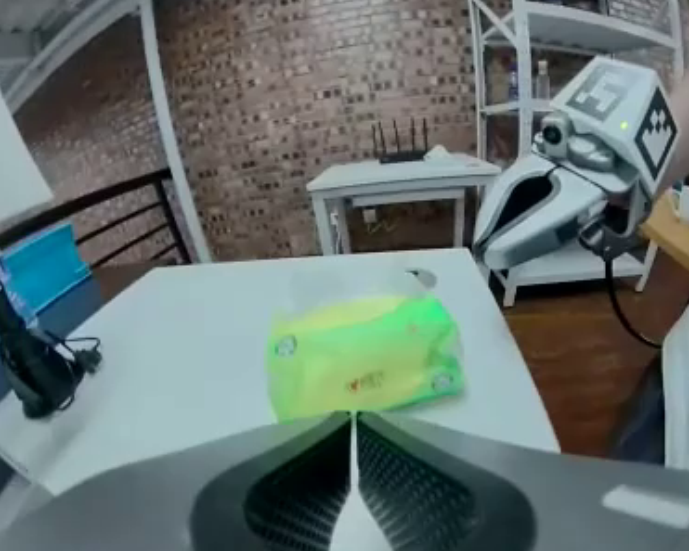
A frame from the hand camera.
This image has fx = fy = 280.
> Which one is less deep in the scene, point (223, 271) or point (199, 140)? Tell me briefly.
Between point (223, 271) and point (199, 140), the one closer to the camera is point (223, 271).
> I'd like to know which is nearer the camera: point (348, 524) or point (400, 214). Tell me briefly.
Between point (348, 524) and point (400, 214), the one that comes first in depth is point (348, 524).
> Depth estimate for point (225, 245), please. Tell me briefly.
Looking through the camera, point (225, 245) is about 7.3 feet away.
